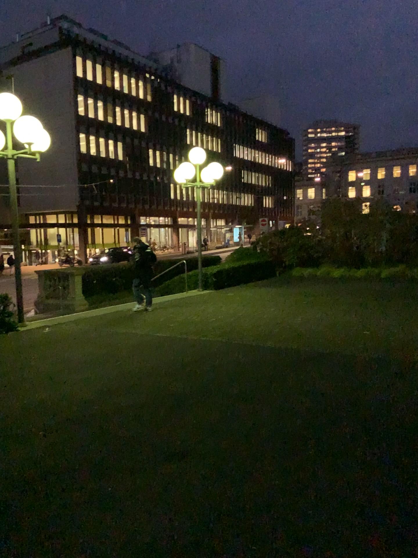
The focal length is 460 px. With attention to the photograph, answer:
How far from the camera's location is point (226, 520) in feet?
8.51

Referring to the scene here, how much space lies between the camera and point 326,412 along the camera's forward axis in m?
4.12

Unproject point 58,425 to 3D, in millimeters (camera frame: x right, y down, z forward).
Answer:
(-1295, 1319, 4008)

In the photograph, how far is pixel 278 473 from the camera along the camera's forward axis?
311cm

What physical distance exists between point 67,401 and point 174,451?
1.61m

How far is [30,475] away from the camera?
124 inches

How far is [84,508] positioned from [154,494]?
419 mm

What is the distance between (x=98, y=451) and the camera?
11.4 ft

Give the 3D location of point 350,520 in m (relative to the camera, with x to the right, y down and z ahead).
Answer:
(0.79, 1.37, 2.56)

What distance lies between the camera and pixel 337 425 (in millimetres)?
3842

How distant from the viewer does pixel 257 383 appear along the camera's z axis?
490cm

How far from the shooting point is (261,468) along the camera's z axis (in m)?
3.17

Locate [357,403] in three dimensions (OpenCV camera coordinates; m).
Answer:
(1.39, 1.21, 4.30)

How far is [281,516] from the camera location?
2623 millimetres
